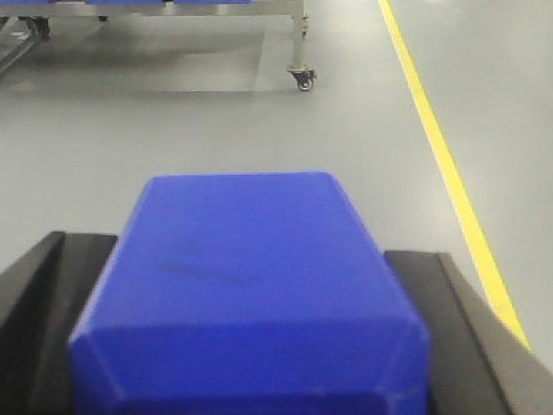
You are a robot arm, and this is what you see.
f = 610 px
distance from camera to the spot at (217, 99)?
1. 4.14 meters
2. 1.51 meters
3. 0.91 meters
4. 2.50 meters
4

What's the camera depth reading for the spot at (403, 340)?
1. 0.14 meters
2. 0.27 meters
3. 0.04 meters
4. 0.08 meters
4

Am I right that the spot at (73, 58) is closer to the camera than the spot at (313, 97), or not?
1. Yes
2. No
2

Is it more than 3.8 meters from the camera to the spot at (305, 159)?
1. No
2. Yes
1

